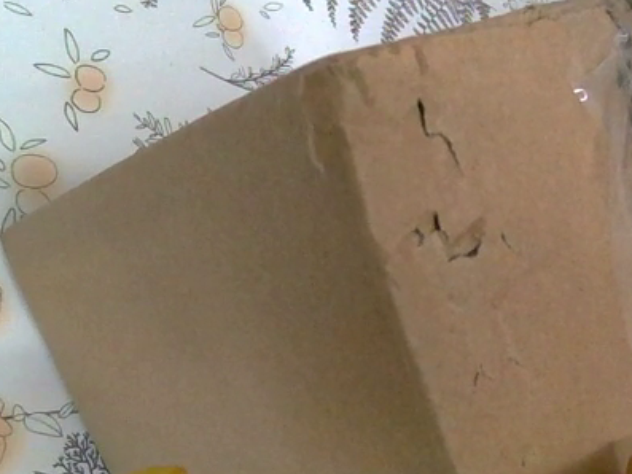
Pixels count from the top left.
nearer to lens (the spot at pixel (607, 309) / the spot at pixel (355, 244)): the spot at pixel (355, 244)
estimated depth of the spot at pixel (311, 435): 9cm
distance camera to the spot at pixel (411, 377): 7cm
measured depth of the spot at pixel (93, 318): 15cm
